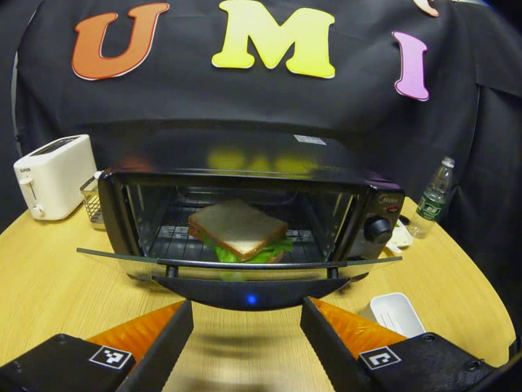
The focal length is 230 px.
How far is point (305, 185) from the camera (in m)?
0.201
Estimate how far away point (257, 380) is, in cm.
17.6
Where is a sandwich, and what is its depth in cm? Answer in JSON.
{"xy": [245, 238], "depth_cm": 26.6}
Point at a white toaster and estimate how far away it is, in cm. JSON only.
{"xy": [54, 169], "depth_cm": 31.4}
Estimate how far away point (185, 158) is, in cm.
22.7
